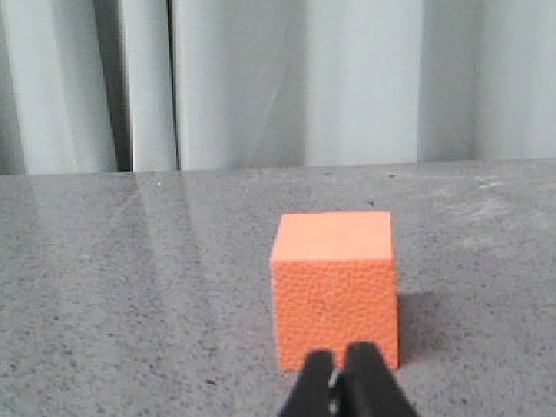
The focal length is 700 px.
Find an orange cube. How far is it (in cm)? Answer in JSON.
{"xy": [333, 258], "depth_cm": 32.5}
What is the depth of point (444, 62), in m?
0.656
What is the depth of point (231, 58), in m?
0.642
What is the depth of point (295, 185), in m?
0.626
